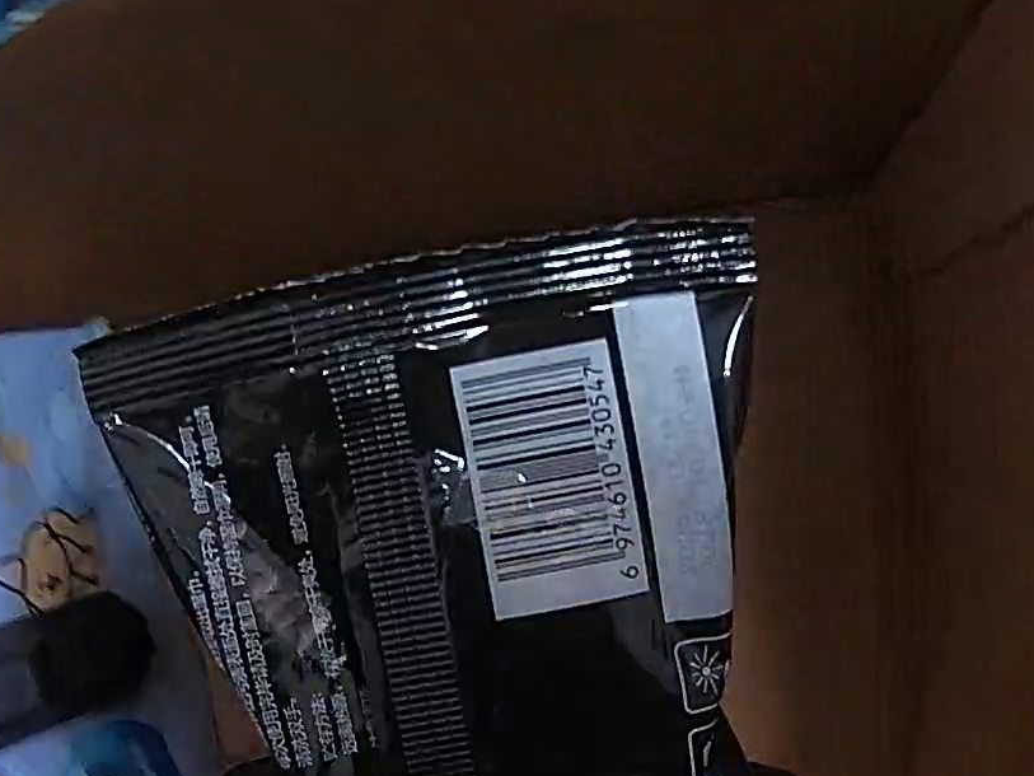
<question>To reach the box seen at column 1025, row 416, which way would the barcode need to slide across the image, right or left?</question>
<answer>right</answer>
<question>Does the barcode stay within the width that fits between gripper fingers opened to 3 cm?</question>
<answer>Yes.</answer>
